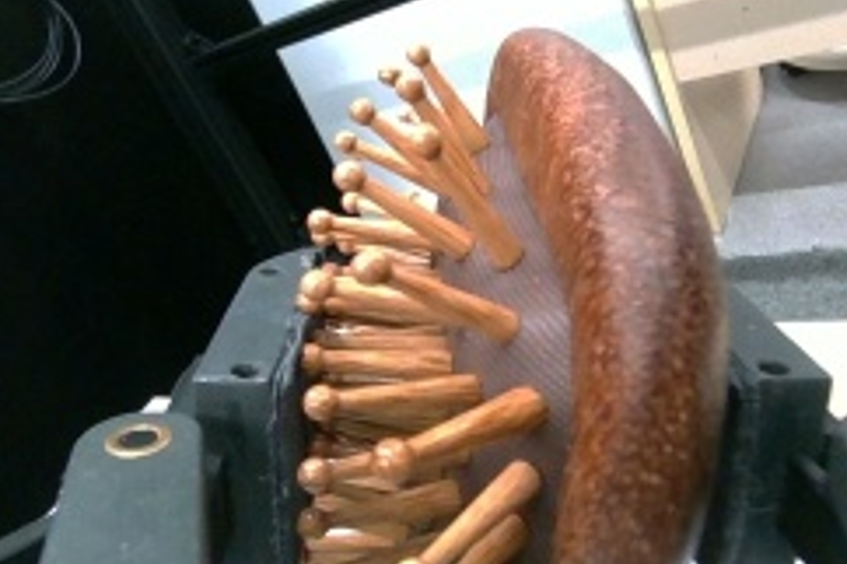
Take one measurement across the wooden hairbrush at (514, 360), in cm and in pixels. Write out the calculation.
Physical span ≈ 4.7 cm
Edge pixels: (307, 351), (723, 370)
Span in pixels = √((723 − 307)² + (370 − 351)²) = 416 px
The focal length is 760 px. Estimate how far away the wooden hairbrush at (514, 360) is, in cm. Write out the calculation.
Distance = focal length × physical span / span in pixels = 760 × 4.7 / 416 = 8.6 cm
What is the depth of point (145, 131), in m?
1.448
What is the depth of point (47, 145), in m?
1.333
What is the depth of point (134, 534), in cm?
6.3
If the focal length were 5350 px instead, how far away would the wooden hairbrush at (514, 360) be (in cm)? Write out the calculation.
Distance = focal length × physical span / span in pixels = 5350 × 4.7 / 416 = 60.4 cm
